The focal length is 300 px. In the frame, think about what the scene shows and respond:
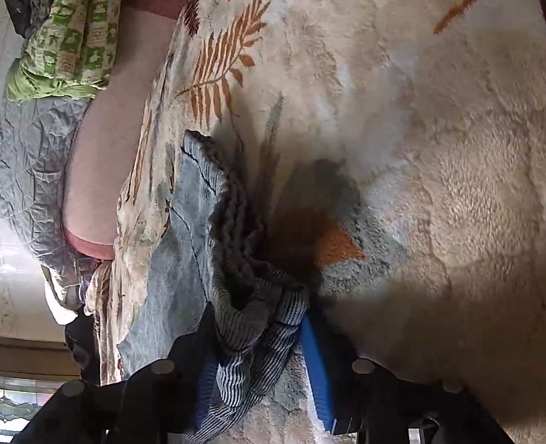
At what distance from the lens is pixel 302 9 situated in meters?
0.142

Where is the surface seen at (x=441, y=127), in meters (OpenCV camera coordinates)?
(0.048, -0.027, 0.074)

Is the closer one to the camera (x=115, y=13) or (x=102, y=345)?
(x=115, y=13)

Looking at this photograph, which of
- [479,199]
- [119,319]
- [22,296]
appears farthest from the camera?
[22,296]

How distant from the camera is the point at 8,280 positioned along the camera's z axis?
39.07 inches

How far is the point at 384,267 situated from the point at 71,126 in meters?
0.725

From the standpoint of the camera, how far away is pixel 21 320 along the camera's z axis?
3.740ft

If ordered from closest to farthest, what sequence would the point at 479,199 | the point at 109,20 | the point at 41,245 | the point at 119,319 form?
the point at 479,199
the point at 109,20
the point at 119,319
the point at 41,245

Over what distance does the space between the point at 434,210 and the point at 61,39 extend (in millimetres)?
609

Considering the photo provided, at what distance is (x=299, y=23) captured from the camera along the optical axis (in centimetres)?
14.3

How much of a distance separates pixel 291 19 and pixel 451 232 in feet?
0.490

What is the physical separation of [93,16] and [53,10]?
0.088m

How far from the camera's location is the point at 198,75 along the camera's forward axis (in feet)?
0.941

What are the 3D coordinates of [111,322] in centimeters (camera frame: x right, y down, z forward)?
(-42.8, 26.7, 69.2)

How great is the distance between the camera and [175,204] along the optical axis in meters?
0.220

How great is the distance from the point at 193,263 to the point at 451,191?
16.7 centimetres

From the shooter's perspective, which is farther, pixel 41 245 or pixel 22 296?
pixel 22 296

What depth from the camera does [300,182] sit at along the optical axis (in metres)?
0.126

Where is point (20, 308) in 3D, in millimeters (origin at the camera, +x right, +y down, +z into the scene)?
(-1288, 436, 1101)

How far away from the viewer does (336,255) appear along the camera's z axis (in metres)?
0.104

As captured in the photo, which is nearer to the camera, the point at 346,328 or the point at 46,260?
the point at 346,328

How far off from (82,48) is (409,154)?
1.987 feet

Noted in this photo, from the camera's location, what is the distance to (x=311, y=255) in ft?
0.377
